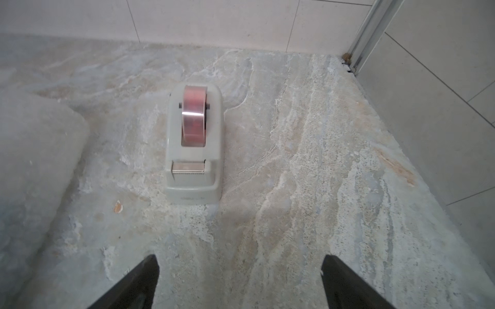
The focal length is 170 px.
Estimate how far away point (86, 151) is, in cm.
19.0
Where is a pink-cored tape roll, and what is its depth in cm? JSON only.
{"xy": [195, 92], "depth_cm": 16.4}
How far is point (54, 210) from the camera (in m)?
0.15
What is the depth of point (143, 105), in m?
0.24
